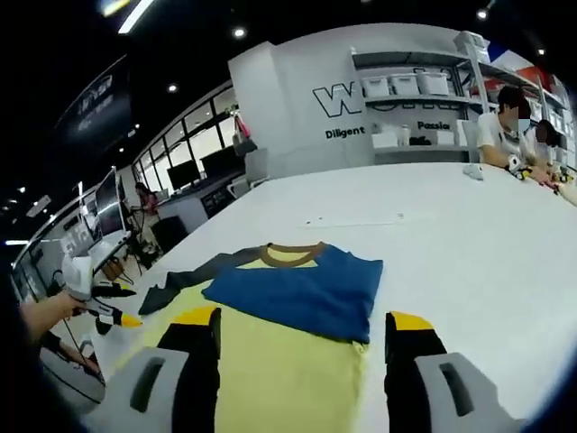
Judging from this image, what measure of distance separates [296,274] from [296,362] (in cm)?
15.6

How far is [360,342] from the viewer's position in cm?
17.3

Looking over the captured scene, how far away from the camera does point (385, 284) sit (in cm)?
24.6

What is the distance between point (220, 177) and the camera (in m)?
2.430

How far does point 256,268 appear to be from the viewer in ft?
1.163

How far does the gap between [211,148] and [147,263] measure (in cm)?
348.6

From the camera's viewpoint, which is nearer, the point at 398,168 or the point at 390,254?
the point at 390,254

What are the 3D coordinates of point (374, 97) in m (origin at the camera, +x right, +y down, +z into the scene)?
(0.747, -1.283, 1.479)

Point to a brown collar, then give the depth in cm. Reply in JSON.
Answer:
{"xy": [293, 253], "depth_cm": 37.4}

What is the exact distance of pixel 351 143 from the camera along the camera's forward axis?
234.9 cm

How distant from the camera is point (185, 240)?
24.12 inches

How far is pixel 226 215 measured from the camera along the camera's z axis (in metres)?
0.739

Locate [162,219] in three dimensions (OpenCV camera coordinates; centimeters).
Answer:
(-188.2, -8.7, 211.0)

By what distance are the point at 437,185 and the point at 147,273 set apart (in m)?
0.992

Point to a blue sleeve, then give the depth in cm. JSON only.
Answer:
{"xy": [302, 289], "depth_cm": 27.7}

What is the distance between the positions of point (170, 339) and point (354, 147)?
8.783 feet

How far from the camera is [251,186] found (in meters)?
1.871

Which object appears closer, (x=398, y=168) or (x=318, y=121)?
(x=398, y=168)
